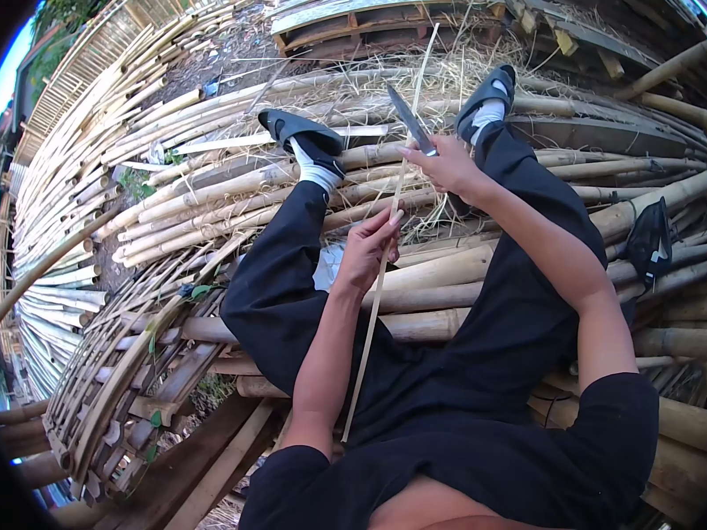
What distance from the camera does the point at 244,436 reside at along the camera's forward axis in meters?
0.53

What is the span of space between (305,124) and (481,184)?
515 mm

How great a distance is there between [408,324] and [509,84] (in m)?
0.67

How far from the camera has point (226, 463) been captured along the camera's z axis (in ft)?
1.43

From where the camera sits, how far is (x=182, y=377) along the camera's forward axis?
1.495ft

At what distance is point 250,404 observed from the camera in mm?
648

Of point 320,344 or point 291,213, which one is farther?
point 291,213

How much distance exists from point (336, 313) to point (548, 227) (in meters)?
0.32

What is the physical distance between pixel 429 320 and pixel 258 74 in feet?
5.01

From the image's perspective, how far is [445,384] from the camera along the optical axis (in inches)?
15.79

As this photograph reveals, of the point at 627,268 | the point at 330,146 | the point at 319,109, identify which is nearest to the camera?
the point at 627,268

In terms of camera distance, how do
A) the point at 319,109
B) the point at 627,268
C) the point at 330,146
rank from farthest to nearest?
the point at 319,109 > the point at 330,146 > the point at 627,268

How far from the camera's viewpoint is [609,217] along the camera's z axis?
0.42 meters

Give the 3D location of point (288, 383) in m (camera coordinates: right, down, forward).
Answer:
(-0.118, 0.209, 0.438)

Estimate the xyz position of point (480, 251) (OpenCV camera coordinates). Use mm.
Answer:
(254, -25, 504)

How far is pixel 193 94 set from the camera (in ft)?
3.68

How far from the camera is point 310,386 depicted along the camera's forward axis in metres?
0.38

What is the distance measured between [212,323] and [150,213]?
69.0cm

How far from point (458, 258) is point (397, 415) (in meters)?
0.32

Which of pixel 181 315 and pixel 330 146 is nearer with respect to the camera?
pixel 181 315

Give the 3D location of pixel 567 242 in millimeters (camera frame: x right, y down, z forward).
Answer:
(265, -25, 261)

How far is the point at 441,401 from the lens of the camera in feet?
1.27

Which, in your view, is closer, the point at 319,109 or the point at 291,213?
the point at 291,213
